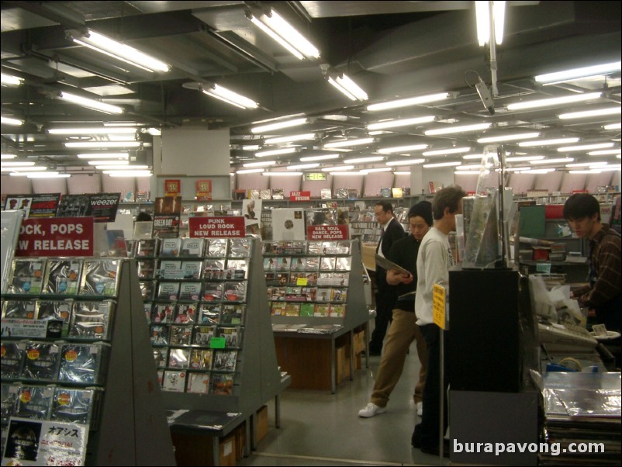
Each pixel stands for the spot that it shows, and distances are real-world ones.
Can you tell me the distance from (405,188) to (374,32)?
14.2m

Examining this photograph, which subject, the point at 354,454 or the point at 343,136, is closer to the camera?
the point at 354,454

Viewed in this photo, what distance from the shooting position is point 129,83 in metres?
8.66

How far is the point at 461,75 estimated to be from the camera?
7.83 meters

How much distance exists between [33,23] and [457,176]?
22231 millimetres

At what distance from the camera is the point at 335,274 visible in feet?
21.1

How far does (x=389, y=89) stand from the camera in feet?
28.7

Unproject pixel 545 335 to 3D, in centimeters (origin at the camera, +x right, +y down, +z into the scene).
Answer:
(129, 56, 316)

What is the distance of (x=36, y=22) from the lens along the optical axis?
17.3 feet

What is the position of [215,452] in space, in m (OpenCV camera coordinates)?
(-0.64, 1.46, 3.84)

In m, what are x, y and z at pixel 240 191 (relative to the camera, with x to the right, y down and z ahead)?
(-2.39, -1.42, 19.39)

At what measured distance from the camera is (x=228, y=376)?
420cm

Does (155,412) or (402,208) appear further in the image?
(402,208)

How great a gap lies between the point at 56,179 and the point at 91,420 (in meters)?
23.0

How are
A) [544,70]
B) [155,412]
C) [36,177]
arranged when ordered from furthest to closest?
[36,177] > [544,70] > [155,412]

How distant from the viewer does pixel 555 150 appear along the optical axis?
14953 millimetres

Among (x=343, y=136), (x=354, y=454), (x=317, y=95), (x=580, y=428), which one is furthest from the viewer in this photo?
(x=343, y=136)

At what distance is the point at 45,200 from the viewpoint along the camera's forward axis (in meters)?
3.38

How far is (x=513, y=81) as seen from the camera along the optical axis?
25.8 feet

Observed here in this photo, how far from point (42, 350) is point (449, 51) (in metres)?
5.88

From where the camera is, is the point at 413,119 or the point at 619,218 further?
the point at 413,119

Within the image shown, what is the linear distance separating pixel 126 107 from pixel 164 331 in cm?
637

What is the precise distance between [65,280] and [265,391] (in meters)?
2.09
